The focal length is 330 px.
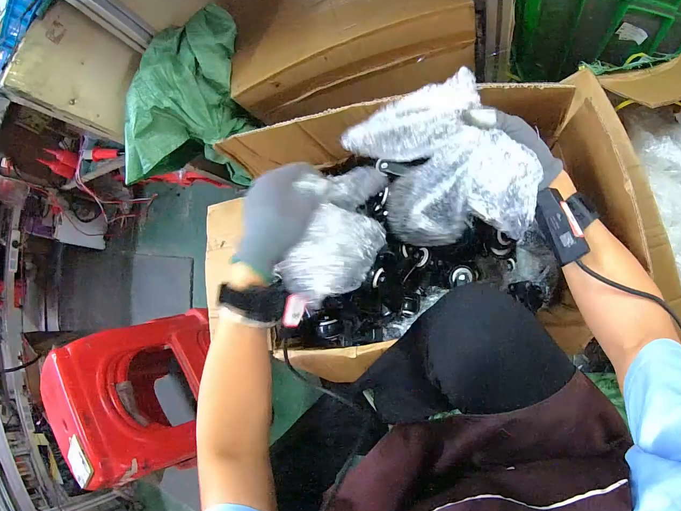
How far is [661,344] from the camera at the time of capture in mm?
174

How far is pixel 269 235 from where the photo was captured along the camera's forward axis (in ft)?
1.039

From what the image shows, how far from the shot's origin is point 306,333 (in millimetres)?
560

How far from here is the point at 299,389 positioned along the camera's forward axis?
2.513 ft

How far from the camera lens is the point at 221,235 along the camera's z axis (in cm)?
59.3

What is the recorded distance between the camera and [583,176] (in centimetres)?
33.3

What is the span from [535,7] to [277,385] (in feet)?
3.392

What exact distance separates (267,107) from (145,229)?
2.752 feet

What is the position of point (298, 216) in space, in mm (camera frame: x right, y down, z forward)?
(-43, -39, 333)

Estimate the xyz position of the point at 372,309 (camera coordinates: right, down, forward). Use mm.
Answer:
(49, 86, 521)

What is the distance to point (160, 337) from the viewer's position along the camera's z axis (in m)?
0.692

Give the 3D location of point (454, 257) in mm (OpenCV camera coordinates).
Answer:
(189, 3, 527)

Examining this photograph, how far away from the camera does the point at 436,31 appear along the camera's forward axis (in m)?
0.407

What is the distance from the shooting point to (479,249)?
53.3 cm

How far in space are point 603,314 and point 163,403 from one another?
114.9 centimetres

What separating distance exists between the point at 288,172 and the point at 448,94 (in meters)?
0.177

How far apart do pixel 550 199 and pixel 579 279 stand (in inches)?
3.61
